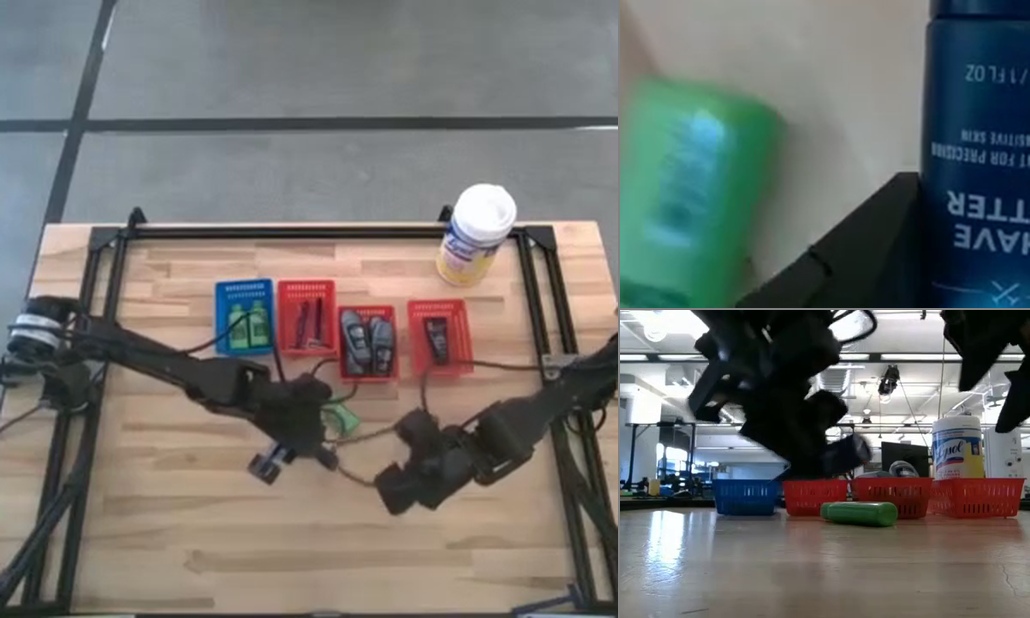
Of the point at (745, 54) and the point at (921, 216), the one nearer the lens is the point at (921, 216).
Going straight from the point at (828, 135) to the dark shave butter tube at (1013, 108) covers 9.4 centimeters.
From the lens, the dark shave butter tube at (1013, 108) is about 8.3 centimeters away.
From the viewpoint of this photo, the point at (815, 286) is 6.9 centimeters away.
